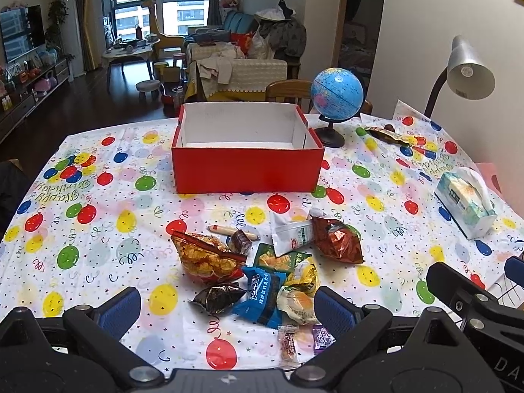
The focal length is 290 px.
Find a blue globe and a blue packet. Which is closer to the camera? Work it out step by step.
Blue globe: pixel (337, 93), depth ≈ 57.6 cm
Blue packet: pixel (259, 309), depth ≈ 34.7 cm
Depths: 34.7 < 57.6
Closer to the camera: blue packet
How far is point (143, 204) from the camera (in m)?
0.520
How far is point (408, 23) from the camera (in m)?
0.809
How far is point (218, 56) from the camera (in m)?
2.090
